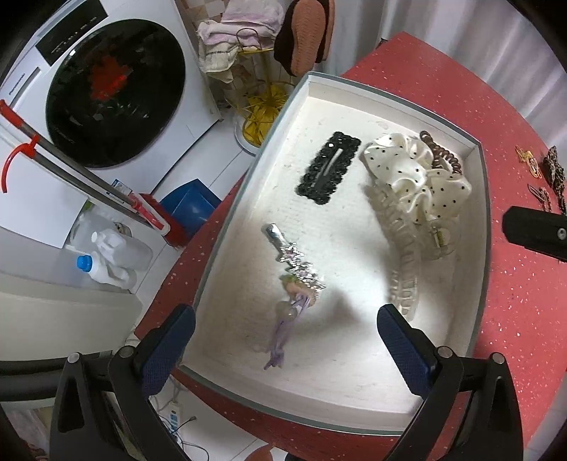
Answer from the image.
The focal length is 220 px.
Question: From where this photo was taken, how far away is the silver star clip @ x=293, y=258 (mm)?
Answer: That's 165 millimeters.

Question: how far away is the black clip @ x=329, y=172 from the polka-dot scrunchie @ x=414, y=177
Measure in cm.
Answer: About 7.0 centimeters apart.

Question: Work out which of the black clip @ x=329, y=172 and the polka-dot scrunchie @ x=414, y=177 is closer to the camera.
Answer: the polka-dot scrunchie

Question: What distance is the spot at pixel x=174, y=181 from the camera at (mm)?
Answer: Looks like 837 millimeters.

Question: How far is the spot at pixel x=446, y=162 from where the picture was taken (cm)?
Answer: Roughly 16.4 centimeters.

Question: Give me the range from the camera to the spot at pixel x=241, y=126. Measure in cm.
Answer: The camera is 86.9 centimeters from the spot at pixel x=241, y=126.

